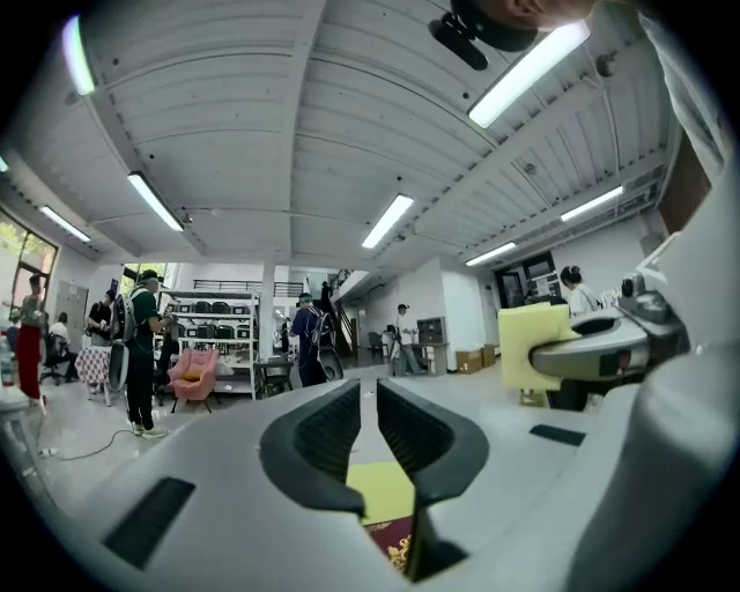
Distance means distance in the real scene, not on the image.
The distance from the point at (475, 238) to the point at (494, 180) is 1.73 meters.
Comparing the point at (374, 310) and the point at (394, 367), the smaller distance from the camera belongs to the point at (394, 367).
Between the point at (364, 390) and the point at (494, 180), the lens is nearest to the point at (494, 180).
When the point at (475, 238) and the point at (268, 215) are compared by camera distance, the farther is the point at (475, 238).
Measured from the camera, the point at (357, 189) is 2.02 meters away.
